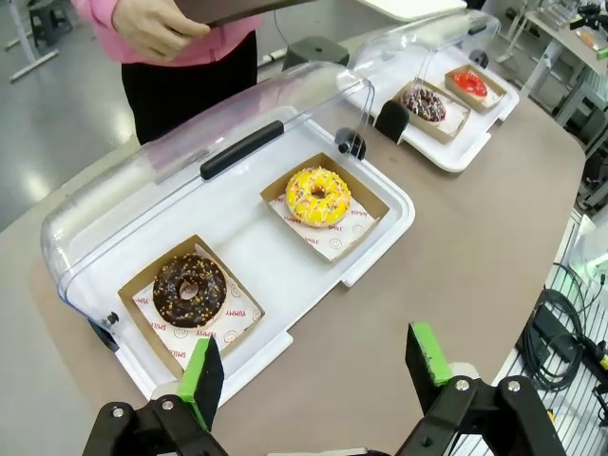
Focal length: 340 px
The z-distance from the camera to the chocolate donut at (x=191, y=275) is 16 inches.
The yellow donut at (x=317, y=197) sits 20 inches from the camera.
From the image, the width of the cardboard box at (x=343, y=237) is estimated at 6 inches.
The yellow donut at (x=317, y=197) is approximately 4 inches in width.
